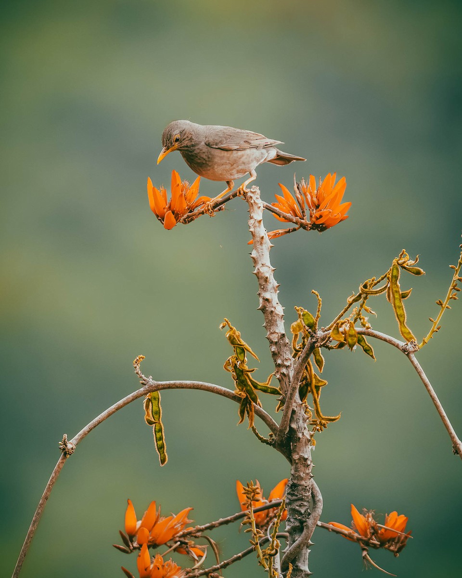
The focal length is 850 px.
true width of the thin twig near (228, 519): 0.8 centimeters
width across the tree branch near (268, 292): 2.6 centimeters
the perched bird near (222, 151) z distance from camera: 139.4 centimeters
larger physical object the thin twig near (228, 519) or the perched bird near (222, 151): the perched bird
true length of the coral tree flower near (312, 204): 12.2 centimeters
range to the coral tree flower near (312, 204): 120.4 centimeters
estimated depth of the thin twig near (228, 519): 112.4 centimeters
